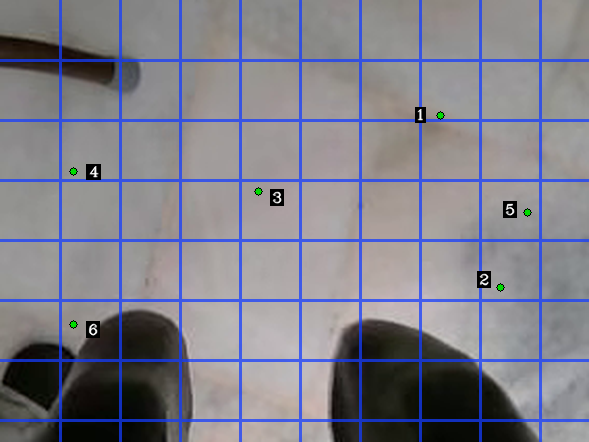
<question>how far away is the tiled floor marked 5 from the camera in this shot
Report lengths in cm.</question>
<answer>70.3 centimeters</answer>
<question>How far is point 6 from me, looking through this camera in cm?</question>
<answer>62.6 centimeters</answer>
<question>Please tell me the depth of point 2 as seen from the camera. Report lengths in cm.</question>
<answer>69.0 centimeters</answer>
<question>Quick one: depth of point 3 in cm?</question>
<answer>66.7 centimeters</answer>
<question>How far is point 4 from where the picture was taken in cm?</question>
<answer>64.5 centimeters</answer>
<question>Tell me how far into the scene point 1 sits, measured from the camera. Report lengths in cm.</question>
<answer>70.3 centimeters</answer>
